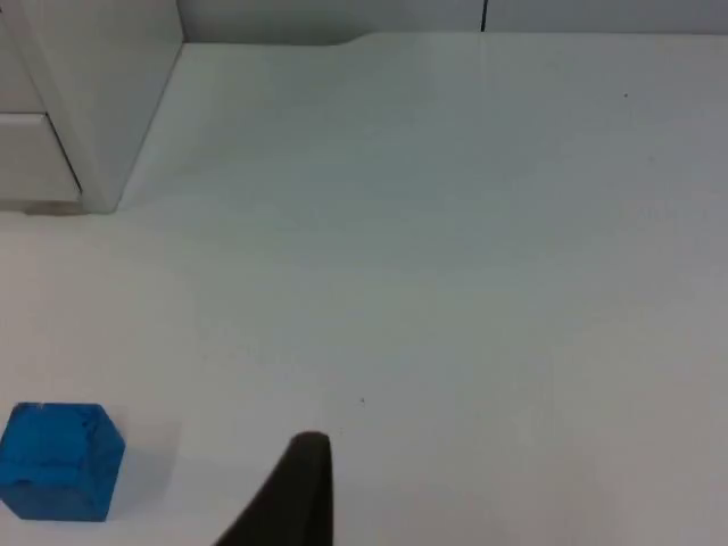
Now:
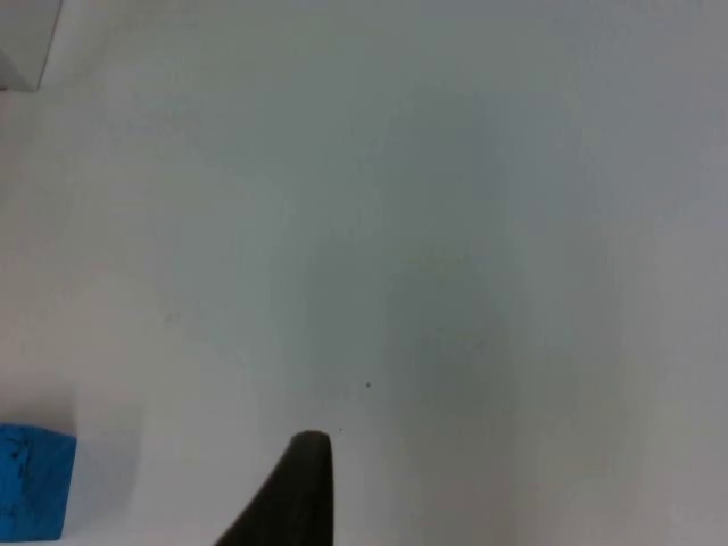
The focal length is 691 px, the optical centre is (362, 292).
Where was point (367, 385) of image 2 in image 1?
[362, 401]
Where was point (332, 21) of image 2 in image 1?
[334, 170]
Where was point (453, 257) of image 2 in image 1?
[427, 313]
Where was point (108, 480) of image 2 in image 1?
[149, 474]
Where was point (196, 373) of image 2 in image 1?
[224, 396]
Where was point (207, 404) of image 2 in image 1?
[233, 417]
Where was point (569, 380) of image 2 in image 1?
[523, 396]
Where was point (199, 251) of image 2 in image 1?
[231, 313]
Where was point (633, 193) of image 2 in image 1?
[561, 271]
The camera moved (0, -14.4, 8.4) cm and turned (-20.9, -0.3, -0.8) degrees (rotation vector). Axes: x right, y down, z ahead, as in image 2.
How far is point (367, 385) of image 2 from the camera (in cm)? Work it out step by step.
Match in image 1: (362, 401)
Lens distortion: small
Corrected for the turn = (362, 401) rotated by (20.9, 0.3, 0.8) degrees = (366, 146)
Parallax in y = 146 - 385 = -239 px
Pixels from centre = 146 - 292 = -146 px
Depth = (focal length * move down - pixels from centre * move ahead) / parallax = (691 * (-14.4) - (-146) * 8.4) / (-239) = (-9950.4 - (-1226.4)) / (-239) = -8724 / (-239) = 36.5 cm
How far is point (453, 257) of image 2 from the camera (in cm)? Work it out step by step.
Match in image 1: (427, 313)
Lens distortion: small
Corrected for the turn = (427, 313) rotated by (20.9, 0.3, 0.8) degrees = (436, 53)
Parallax in y = 53 - 257 = -204 px
Pixels from centre = 53 - 292 = -239 px
Depth = (focal length * move down - pixels from centre * move ahead) / parallax = (691 * (-14.4) - (-239) * 8.4) / (-204) = (-9950.4 - (-2007.6)) / (-204) = -7942.8 / (-204) = 38.9 cm
